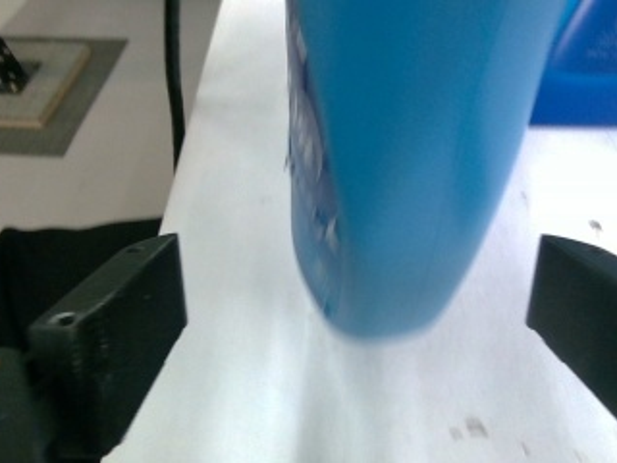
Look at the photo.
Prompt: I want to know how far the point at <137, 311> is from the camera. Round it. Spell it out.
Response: Eight centimetres.

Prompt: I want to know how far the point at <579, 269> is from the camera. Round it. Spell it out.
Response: Eight centimetres.

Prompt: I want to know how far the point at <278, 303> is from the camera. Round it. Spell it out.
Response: Twenty-two centimetres.

